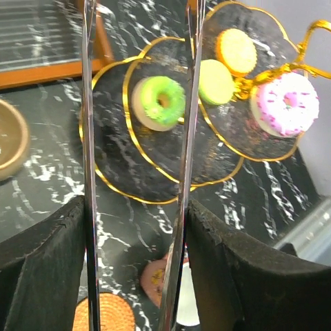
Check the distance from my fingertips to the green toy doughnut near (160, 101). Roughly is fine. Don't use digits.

twenty-three centimetres

